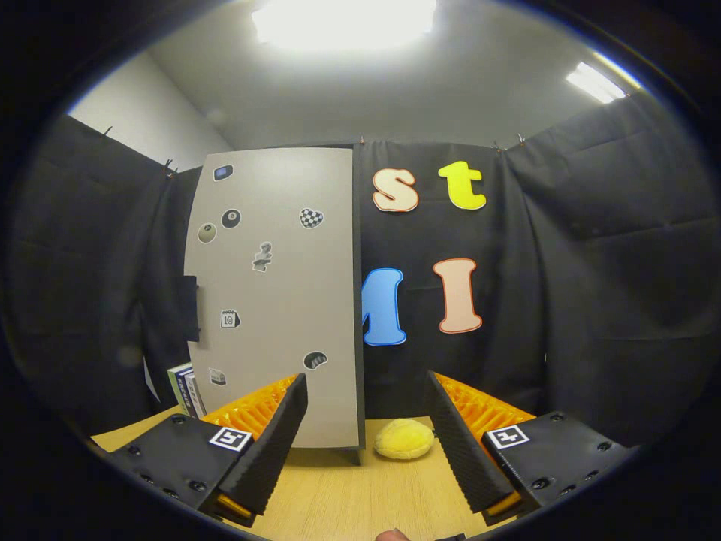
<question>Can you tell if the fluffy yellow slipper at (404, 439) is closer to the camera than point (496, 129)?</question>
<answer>yes</answer>
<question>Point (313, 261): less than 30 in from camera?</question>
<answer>yes</answer>
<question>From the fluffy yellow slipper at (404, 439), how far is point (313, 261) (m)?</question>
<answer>They're about 0.511 m apart.</answer>
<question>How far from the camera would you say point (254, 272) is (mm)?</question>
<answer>Close to 420 mm.</answer>
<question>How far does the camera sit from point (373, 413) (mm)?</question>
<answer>825 mm, roughly.</answer>
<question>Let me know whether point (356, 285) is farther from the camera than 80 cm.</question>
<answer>no</answer>
